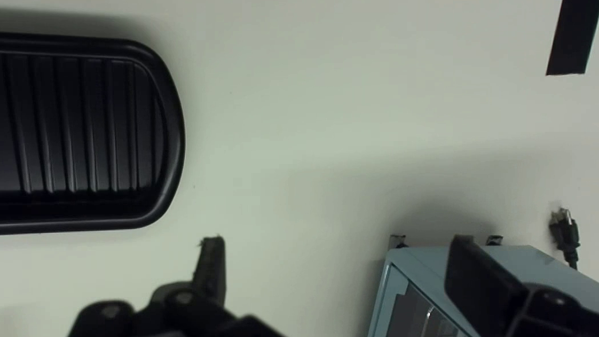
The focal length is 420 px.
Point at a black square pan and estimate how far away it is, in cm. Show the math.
Position in the image: (34, 132)
Opposite edges: (35, 35), (35, 232)
Size in pixels = 232 - 35 = 197 px
Actual size: about 15.3 cm
Distance from the camera = focal length * actual size / size in pixels = 420 * 15.3 / 197 = 32.6 cm
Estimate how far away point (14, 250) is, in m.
0.372
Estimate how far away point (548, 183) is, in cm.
49.3
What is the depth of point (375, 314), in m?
0.458
